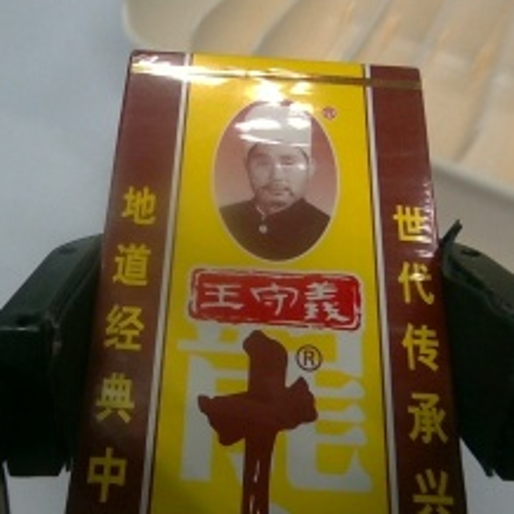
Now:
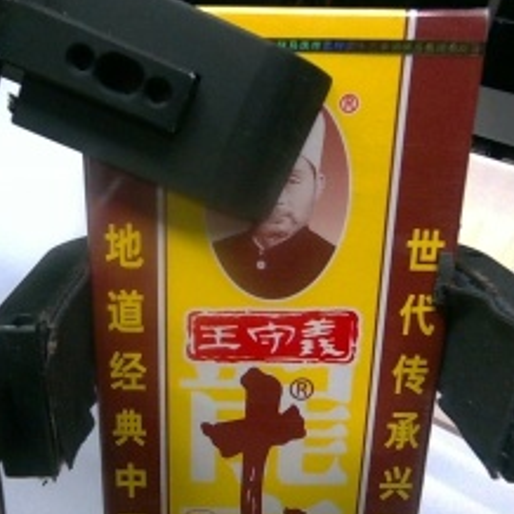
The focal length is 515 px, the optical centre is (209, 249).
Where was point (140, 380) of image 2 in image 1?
moved
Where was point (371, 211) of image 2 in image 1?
moved
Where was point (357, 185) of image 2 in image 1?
moved
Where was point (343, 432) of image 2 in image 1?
moved
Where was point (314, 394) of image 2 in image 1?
moved
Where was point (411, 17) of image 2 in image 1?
moved
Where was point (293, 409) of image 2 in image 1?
moved
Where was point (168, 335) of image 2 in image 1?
moved
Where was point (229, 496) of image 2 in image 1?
moved
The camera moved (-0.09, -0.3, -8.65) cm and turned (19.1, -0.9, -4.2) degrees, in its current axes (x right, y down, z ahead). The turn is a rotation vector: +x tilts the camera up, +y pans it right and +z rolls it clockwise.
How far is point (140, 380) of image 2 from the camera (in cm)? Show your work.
In image 1: it moved, so can't triangulate
Depth ≈ 8.0 cm
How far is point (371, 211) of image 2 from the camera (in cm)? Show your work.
In image 1: it moved, so can't triangulate
Depth ≈ 7.8 cm
